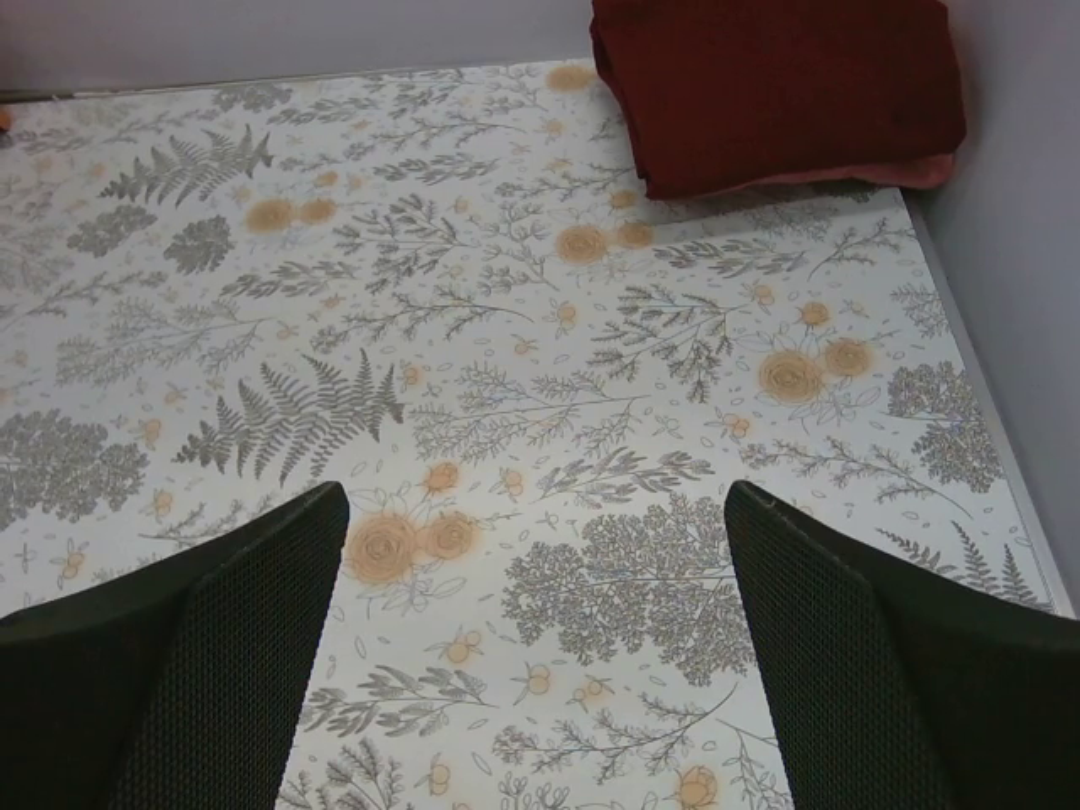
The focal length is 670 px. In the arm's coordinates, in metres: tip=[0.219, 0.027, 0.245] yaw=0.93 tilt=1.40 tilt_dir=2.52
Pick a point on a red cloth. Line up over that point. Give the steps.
Red cloth: at (736, 91)
Where the gripper would land: (580, 669)
Error right in the image ≈ 0.121 m
Error up in the image ≈ 0.367 m
Image right, in the arm's axes = (cos(yaw), sin(yaw)) = (cos(0.93), sin(0.93)) = (0.598, 0.802)
Image up, in the arm's axes = (-sin(yaw), cos(yaw)) = (-0.802, 0.598)
Move = error right × image right + error up × image up = 0.121 × (0.598, 0.802) + 0.367 × (-0.802, 0.598) = (-0.222, 0.317) m
Goal = tip + move = (0.219, 0.027) + (-0.222, 0.317) = (-0.003, 0.344) m
Distance to move = √((-0.222)² + 0.317²) = 0.387 m
Lined up already (within 0.02 m)? 0.387 ≥ 0.02, so no
